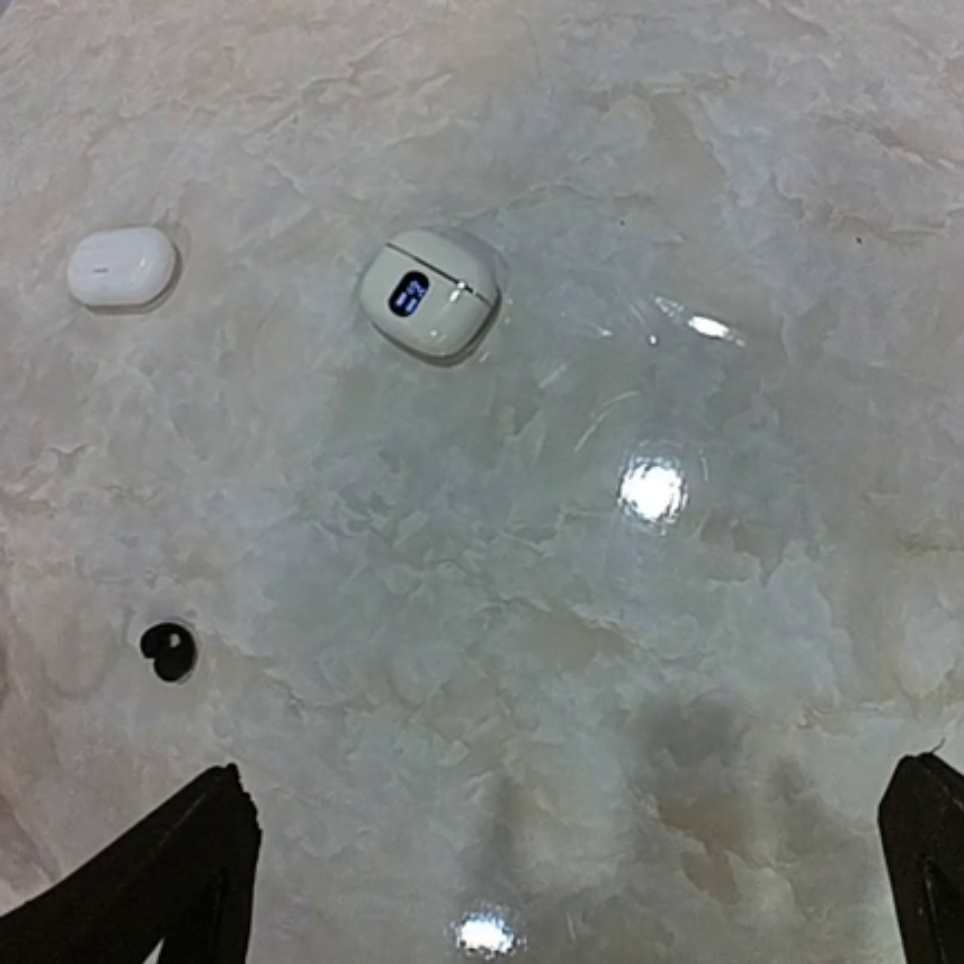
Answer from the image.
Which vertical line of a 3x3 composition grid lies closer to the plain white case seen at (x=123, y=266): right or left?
left
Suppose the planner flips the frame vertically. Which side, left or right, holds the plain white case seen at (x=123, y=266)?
left
